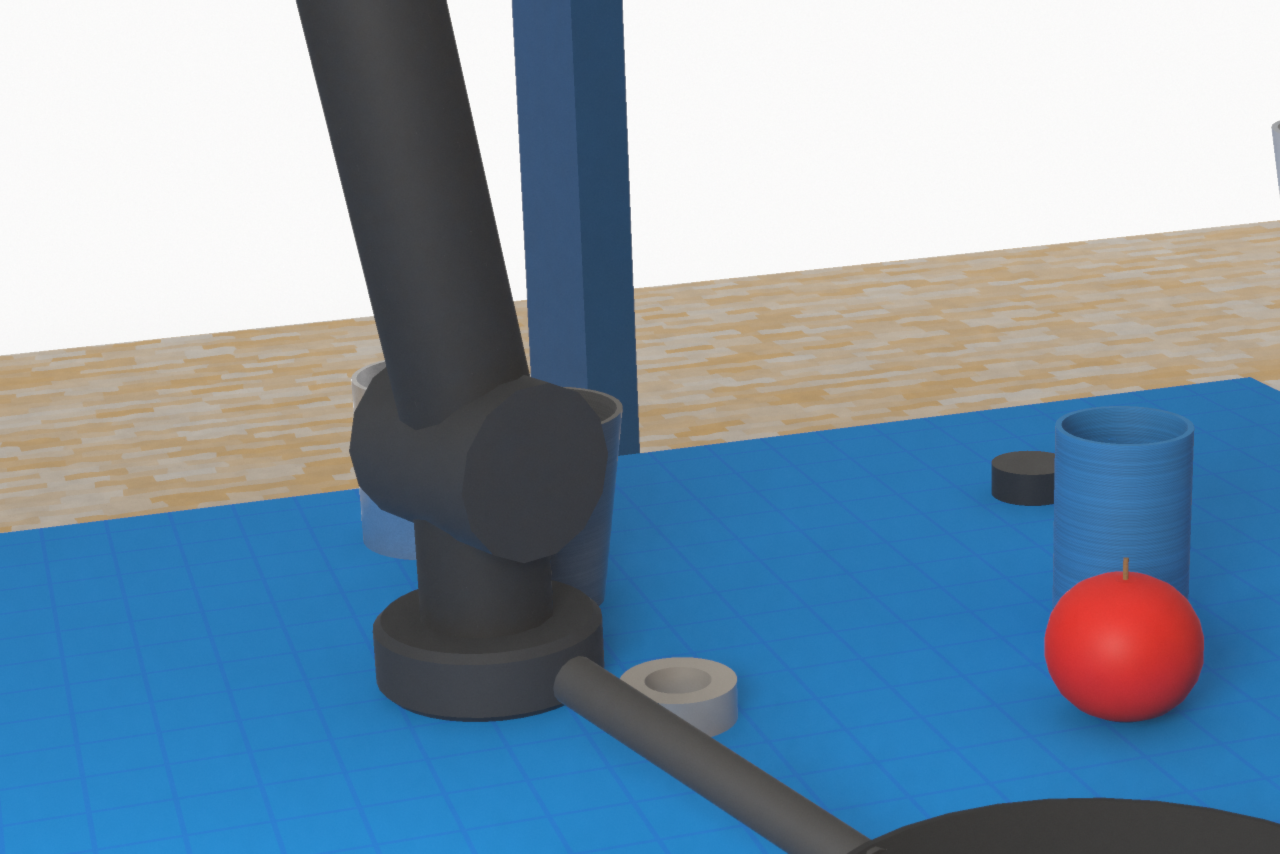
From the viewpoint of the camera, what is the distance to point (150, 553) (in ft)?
4.51

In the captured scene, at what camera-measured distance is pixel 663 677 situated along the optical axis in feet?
3.72

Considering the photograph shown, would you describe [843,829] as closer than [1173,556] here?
Yes

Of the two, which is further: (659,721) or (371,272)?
(371,272)

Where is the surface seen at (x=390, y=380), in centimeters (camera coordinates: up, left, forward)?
(2.2, 11.7, 111.4)

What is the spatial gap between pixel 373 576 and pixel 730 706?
11.50 inches

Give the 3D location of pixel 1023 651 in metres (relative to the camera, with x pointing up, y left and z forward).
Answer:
(-0.113, -0.192, 1.187)

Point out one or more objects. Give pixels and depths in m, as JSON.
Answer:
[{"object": "mug", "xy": [1122, 495], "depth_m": 1.163}]

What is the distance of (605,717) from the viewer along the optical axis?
98.0 centimetres

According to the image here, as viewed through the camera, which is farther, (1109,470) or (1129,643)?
(1109,470)

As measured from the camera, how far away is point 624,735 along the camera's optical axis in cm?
97.3

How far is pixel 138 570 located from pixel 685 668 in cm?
37.5

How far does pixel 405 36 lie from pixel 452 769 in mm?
330

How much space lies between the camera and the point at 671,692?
113.9 centimetres

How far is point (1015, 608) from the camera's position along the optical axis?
4.078ft

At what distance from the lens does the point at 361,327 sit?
563.7 cm

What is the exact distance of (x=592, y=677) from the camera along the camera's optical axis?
3.254 feet

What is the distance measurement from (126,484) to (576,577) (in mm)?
3431
